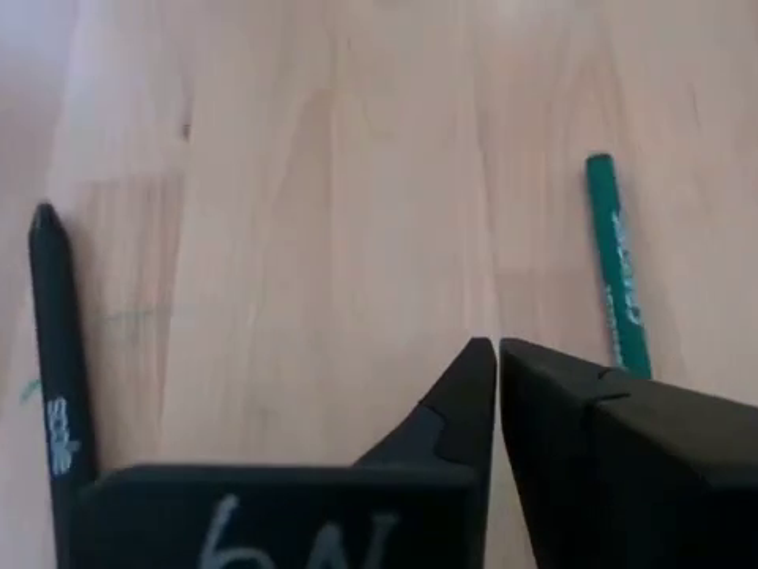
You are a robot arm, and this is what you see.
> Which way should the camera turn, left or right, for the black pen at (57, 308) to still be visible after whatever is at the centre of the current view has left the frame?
Left
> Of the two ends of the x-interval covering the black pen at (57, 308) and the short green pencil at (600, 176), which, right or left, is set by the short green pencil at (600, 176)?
Right
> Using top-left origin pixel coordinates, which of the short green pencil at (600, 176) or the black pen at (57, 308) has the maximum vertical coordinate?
The black pen
